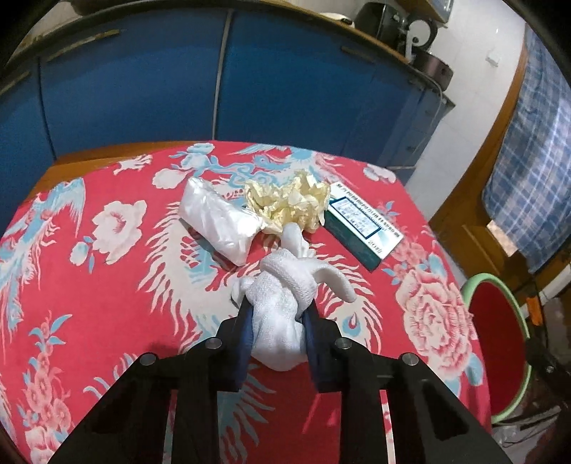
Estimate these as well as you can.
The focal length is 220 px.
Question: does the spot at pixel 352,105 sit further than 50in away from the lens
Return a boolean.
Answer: False

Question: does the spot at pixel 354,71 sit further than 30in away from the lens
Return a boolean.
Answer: False

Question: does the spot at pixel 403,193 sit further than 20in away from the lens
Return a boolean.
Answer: False

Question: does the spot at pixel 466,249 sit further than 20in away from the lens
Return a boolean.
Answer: True

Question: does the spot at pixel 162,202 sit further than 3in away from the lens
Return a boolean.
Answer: True

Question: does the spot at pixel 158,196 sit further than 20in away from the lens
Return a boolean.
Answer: False

